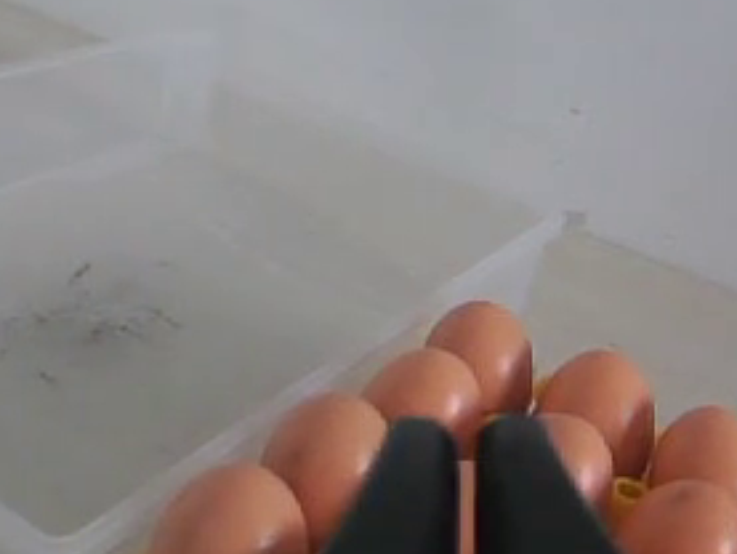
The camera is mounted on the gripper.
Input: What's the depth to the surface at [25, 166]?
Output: 0.643 metres.
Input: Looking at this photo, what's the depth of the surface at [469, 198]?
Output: 0.671 metres.
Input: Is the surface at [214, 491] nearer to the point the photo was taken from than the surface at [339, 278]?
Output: Yes.
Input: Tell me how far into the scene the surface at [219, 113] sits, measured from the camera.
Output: 0.744 metres.
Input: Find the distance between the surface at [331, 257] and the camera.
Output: 0.637 metres.
